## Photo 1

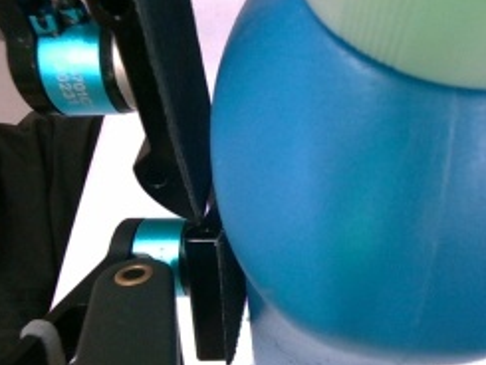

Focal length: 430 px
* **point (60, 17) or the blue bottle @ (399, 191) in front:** the blue bottle @ (399, 191)
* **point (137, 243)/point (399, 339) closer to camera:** point (399, 339)
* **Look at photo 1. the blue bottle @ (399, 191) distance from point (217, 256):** 2 inches
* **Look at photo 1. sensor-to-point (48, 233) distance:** 14 inches
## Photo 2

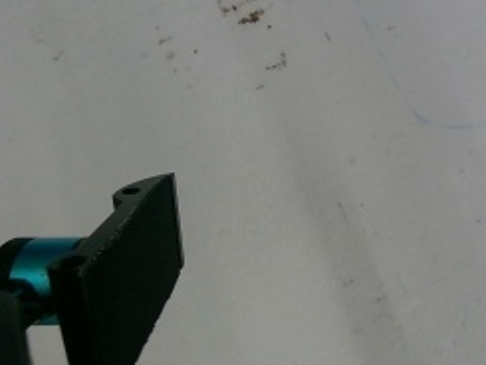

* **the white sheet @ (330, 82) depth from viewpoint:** 10 inches
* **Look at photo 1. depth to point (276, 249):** 2 inches
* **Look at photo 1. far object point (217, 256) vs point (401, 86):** point (217, 256)
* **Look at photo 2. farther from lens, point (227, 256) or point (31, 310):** point (227, 256)
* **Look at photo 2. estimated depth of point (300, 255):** 10 inches
